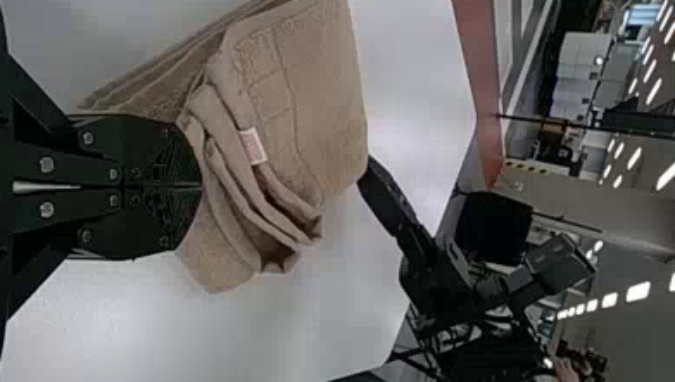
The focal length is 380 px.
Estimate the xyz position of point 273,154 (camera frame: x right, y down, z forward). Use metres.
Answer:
(-0.050, -0.028, 0.289)

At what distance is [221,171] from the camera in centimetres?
25.3

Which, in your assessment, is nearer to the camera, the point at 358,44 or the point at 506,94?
the point at 358,44

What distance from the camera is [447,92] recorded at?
671 mm

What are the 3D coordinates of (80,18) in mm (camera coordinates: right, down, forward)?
(-125, -84, 175)

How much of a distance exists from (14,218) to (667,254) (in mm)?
6885

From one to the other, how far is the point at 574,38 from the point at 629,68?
1434 mm

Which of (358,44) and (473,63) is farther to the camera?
(473,63)

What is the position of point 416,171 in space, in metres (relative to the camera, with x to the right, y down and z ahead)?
(0.136, -0.033, 0.647)

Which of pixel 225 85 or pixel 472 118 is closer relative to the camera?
pixel 225 85

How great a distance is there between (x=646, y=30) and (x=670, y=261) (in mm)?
4599

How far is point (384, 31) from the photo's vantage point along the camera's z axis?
424 millimetres

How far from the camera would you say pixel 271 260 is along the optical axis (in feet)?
1.057

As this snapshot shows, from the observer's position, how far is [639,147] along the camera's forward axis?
7870 mm

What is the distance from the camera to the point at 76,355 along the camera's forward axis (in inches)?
8.69

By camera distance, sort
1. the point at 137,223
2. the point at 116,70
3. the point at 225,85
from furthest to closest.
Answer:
the point at 225,85, the point at 116,70, the point at 137,223

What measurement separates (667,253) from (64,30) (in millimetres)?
6841

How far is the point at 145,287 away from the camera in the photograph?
250 mm

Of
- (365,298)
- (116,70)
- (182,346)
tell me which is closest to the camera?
(116,70)

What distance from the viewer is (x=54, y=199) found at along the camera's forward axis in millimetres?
105

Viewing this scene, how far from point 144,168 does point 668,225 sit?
22.603 ft

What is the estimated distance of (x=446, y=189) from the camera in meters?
0.846
